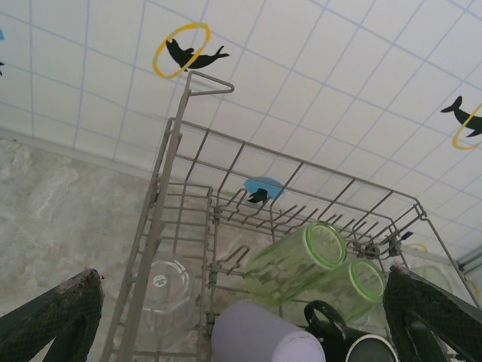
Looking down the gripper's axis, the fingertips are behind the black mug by 144 millimetres.
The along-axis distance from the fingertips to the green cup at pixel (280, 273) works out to 225 millimetres.
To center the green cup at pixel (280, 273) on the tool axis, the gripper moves 52 millimetres right and 217 millimetres down.
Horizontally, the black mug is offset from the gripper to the right.
